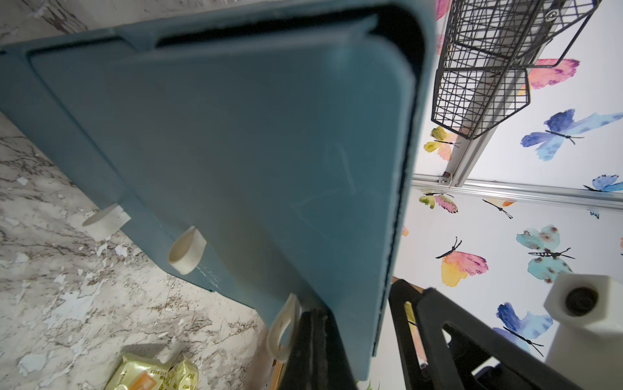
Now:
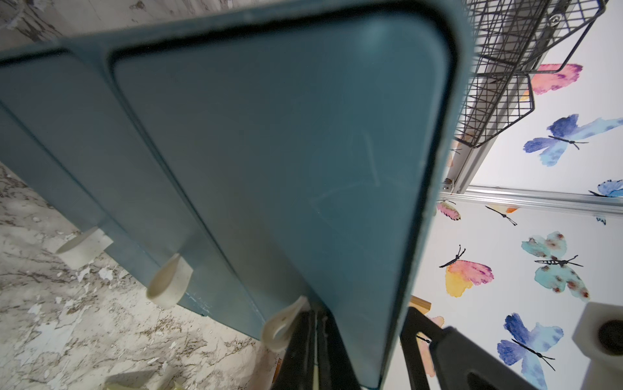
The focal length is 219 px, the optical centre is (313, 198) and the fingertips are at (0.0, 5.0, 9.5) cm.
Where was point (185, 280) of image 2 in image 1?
[200, 250]
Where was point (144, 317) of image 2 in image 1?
[155, 293]
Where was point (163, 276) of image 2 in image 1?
[182, 244]
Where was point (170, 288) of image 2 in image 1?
[187, 255]
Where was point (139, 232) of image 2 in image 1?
[158, 206]
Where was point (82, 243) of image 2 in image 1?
[104, 218]
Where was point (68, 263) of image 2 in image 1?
[92, 236]
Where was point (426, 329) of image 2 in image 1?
[411, 296]
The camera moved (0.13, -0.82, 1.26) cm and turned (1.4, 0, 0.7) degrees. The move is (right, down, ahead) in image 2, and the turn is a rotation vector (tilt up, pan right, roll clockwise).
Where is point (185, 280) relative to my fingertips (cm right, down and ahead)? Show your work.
In image 1: (200, 250)
Lens distortion: small
Without the rotation = (200, 250) rotated by (-1.4, 0, -0.7) degrees = (200, 257)
Parallax in y = 257 − 280 = -23 px
Pixels from centre = 257 − 198 = 59 px
Depth = (focal length × move down − pixels from centre × move ahead) / parallax = (219 × (-0.82) − 59 × 1.26) / (-23) = (-179.58 − 74.34) / (-23) = -253.92 / (-23) = 11.0 cm
Right of the camera ≈ -6.5 cm
Down from the camera ≈ 3.9 cm
Offset = (right, down, depth) − fingertips = (-6.5, 3.9, 11.0) − (0.0, 5.0, 9.5) = (-6.5, -1.1, 1.5) cm
Between the fingers? no
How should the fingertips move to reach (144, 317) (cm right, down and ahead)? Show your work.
In image 1: (155, 293)
Lens distortion: small, but non-square pixels can throw off triangulation
Depth by eye ≈ 21.7 cm
Right of the camera ≈ -16.9 cm
Down from the camera ≈ 11.0 cm
Offset = (right, down, depth) − fingertips = (-16.9, 11.0, 21.7) − (0.0, 5.0, 9.5) = (-16.9, 6.0, 12.2) cm
Between the fingers? no
